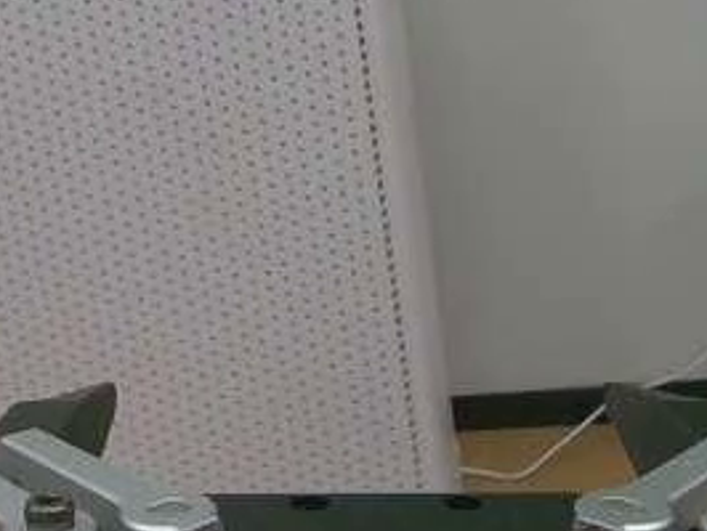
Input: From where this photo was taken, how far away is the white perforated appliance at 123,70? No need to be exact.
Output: 1.0 m
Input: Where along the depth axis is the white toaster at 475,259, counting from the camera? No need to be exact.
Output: not in frame
